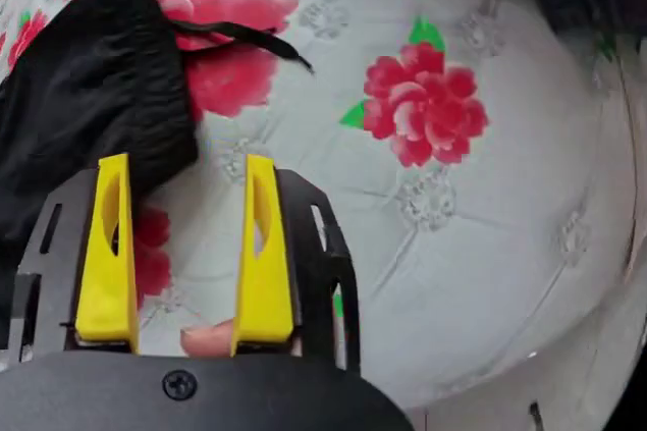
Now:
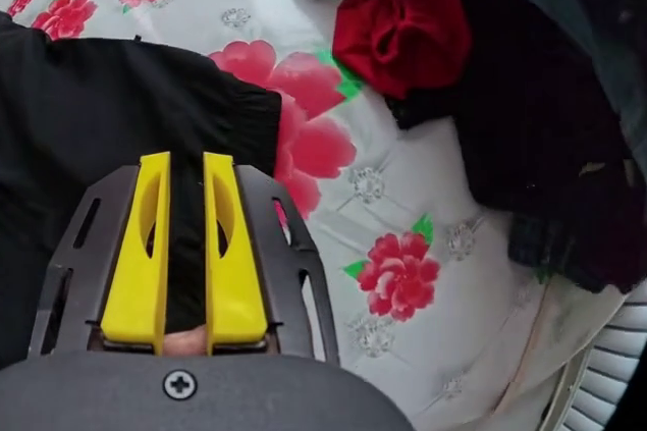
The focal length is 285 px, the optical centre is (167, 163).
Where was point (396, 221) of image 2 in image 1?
[384, 40]
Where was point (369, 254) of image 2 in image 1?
[365, 91]
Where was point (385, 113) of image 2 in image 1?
out of view
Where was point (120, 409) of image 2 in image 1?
on the gripper
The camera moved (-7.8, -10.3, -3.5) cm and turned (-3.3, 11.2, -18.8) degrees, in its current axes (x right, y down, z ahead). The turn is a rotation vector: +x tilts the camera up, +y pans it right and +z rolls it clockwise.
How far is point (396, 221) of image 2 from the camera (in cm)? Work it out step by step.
In image 1: (384, 40)
Lens distortion: too large to triangulate
Estimated depth ≈ 21.8 cm
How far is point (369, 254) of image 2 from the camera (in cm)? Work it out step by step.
In image 1: (365, 91)
Lens distortion: too large to triangulate
Estimated depth ≈ 22.2 cm
